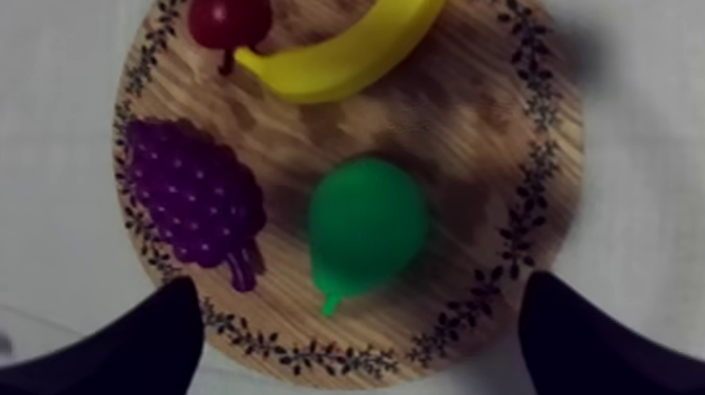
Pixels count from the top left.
Q1. What's the z-distance of the pear from the camera (cm)? Not visible? Then just say n/a.
A1. 24 cm

Q2. grapes visible?
A2. Yes

